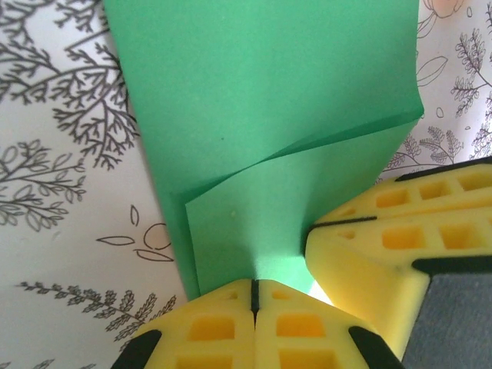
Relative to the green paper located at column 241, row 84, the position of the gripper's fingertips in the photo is lower.
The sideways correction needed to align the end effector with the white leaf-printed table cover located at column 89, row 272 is 3.7 centimetres to the left.
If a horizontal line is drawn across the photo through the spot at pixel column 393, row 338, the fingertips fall above it.
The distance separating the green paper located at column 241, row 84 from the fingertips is 6.3 centimetres.
